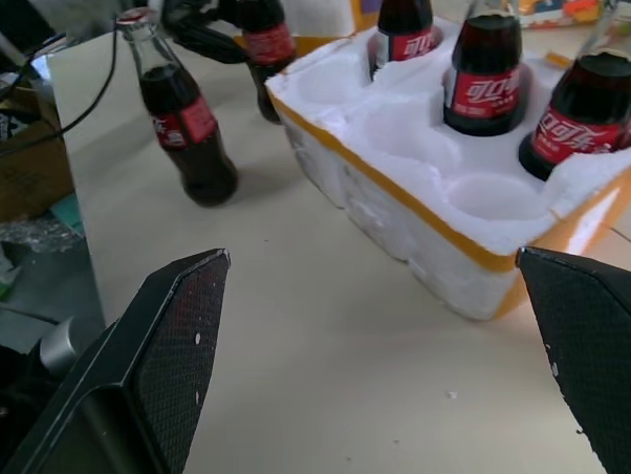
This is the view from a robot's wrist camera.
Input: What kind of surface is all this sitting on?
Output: A pale, smooth tabletop
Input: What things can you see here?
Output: Cola bottles, a white foam holder with orange-yellow edges, a table, black gripper fingers, a cable
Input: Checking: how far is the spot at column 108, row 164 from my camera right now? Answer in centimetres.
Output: About 48.0 cm.
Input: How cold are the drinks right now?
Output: Can't tell from a photo
